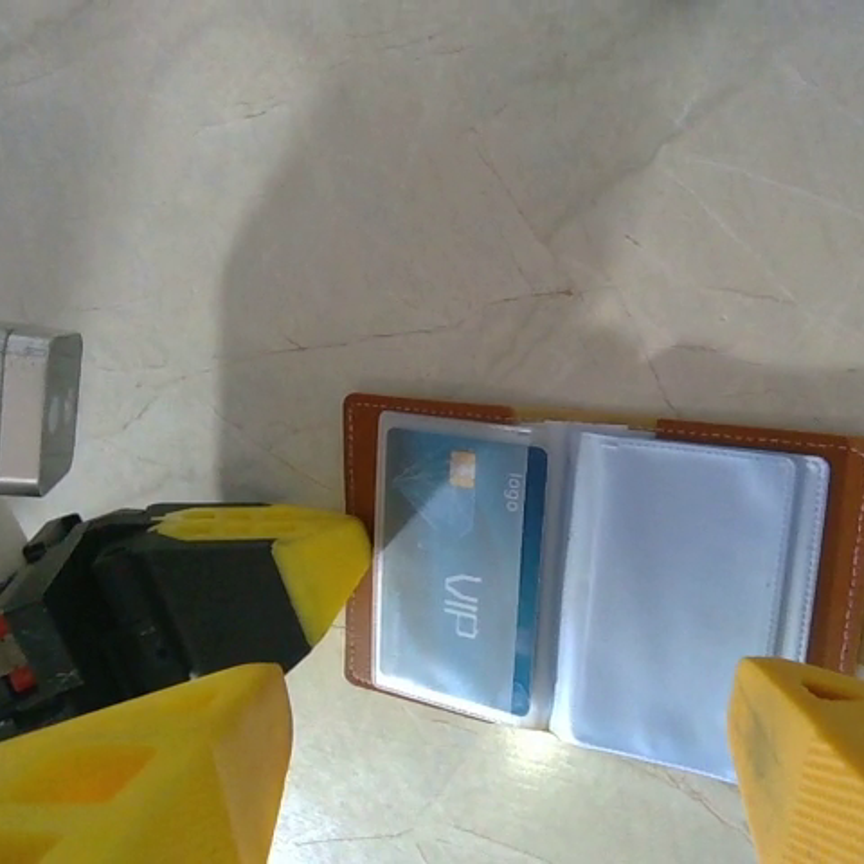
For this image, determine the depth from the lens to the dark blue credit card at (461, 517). 8.6 in
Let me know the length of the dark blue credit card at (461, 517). 3.3 in
